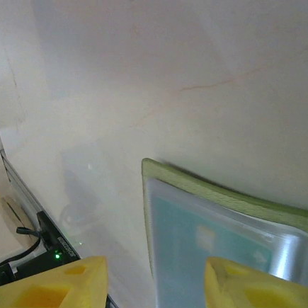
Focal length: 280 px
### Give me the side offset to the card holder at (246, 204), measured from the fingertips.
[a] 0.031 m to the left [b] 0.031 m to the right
[b] 0.031 m to the right

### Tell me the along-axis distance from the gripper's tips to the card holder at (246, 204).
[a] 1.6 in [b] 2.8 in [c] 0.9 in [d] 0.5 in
[d] 0.5 in

